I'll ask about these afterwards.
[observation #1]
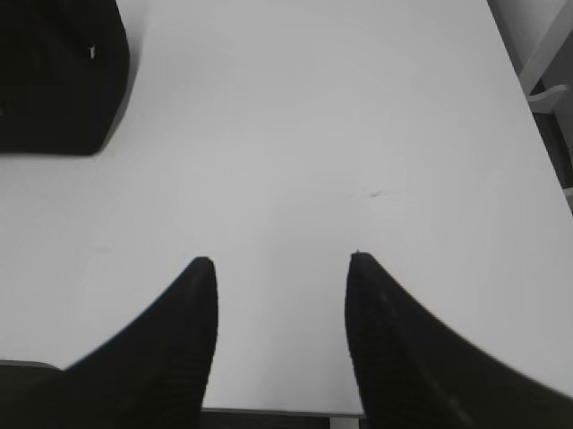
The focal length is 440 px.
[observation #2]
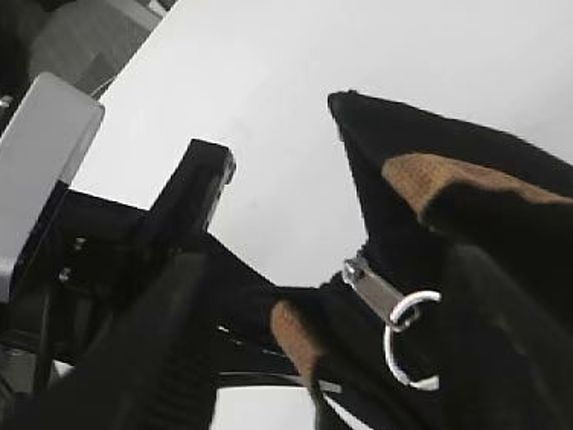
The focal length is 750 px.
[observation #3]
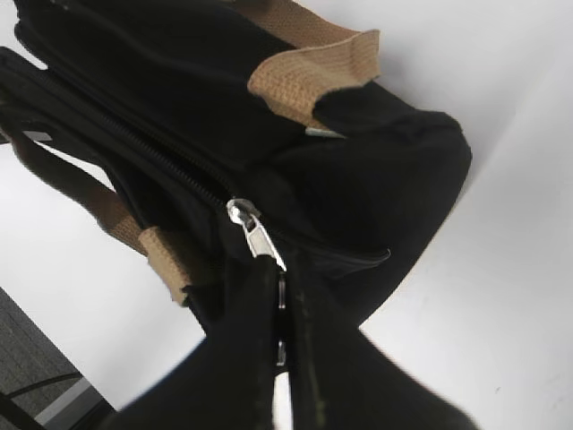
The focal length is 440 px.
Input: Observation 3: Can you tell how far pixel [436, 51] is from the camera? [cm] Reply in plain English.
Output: The distance between the camera and pixel [436, 51] comes out to 29.6 centimetres.
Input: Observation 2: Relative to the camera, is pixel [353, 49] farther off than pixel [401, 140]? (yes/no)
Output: Yes
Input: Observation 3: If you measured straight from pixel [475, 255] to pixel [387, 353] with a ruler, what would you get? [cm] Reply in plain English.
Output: Measured in 3D, the distance from pixel [475, 255] to pixel [387, 353] is 9.0 centimetres.
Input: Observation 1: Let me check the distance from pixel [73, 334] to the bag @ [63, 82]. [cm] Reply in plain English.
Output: The Euclidean distance from pixel [73, 334] to the bag @ [63, 82] measures 19.8 centimetres.
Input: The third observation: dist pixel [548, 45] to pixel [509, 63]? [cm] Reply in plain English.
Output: From pixel [548, 45] to pixel [509, 63] it is 2.3 centimetres.
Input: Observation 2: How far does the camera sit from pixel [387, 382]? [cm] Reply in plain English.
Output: Pixel [387, 382] sits 20.9 centimetres from the camera.
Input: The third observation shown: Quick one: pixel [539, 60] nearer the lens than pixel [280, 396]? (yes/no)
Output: Yes
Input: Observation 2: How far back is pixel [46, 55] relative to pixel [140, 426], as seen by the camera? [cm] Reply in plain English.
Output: From the camera, pixel [46, 55] is more distant than pixel [140, 426] by 264.8 centimetres.
